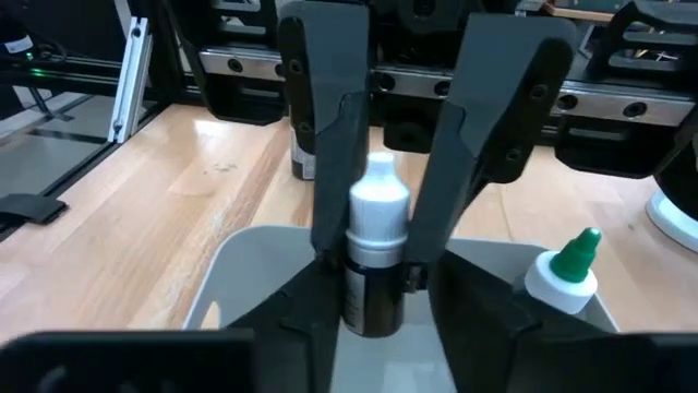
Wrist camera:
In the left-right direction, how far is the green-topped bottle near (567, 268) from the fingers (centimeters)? That's 8.4 cm right.
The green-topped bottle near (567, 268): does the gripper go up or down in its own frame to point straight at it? Go down.
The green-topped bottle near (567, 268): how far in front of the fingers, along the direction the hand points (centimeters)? 3.7 cm forward.
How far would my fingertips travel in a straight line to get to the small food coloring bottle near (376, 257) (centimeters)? Distance is 2.4 cm.
